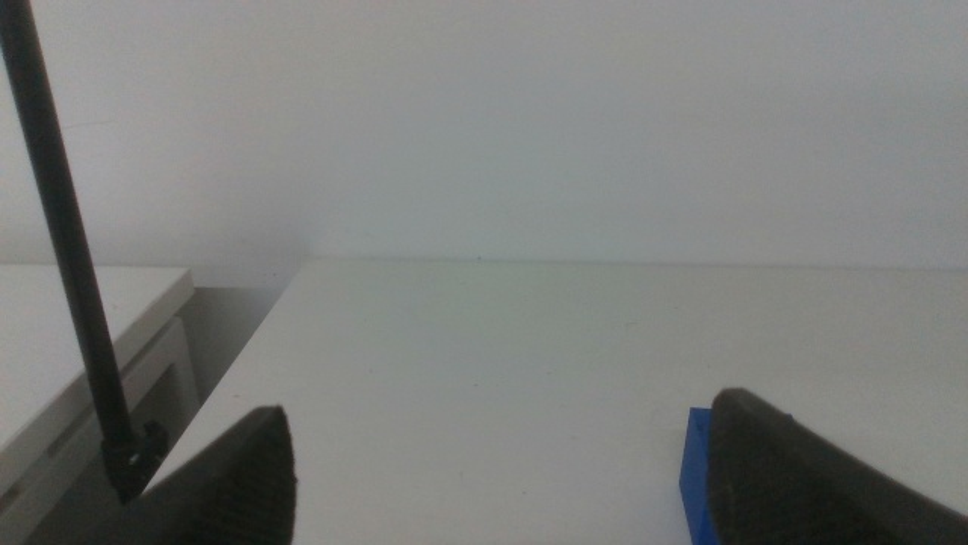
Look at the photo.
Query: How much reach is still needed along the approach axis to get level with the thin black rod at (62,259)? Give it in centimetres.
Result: 30 centimetres.
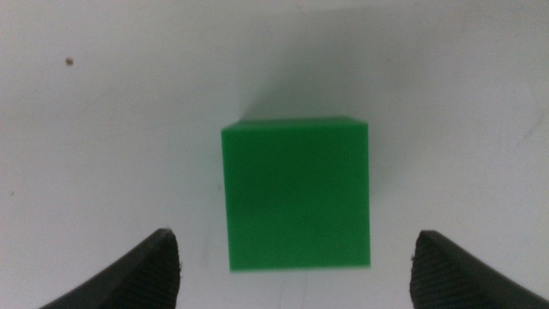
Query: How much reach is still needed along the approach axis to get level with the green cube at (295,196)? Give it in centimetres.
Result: 2 centimetres.
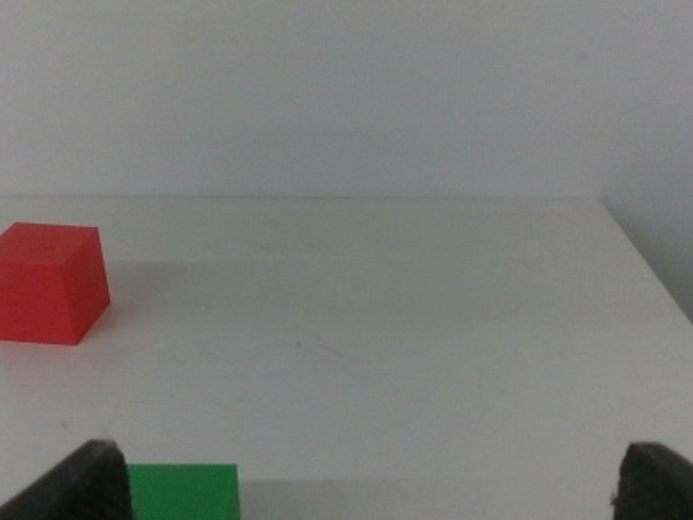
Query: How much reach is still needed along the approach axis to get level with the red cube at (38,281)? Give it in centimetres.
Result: 31 centimetres.
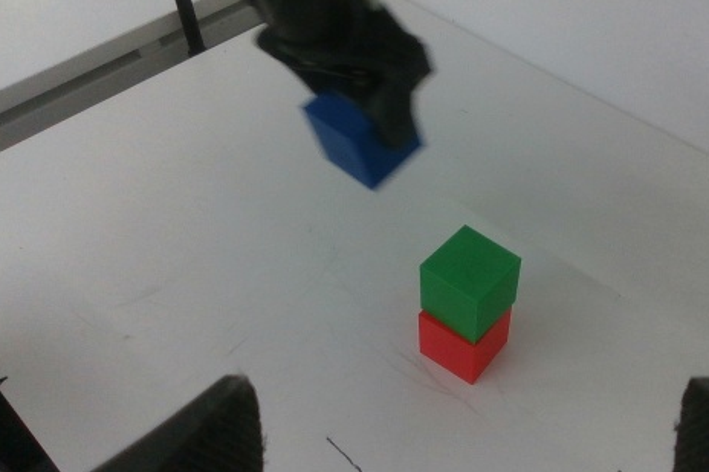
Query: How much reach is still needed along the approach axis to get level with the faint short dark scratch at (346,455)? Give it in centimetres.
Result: 30 centimetres.
